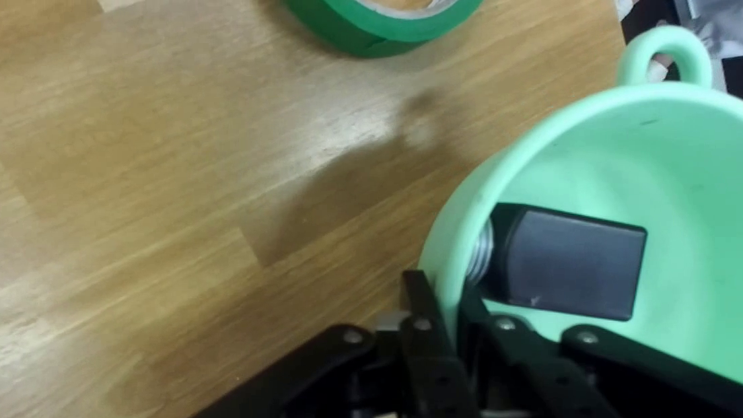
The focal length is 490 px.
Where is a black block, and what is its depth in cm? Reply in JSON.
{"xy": [573, 263], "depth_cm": 16.7}
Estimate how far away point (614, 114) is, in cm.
15.1
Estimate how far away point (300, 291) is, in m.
0.204
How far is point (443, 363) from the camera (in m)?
0.103
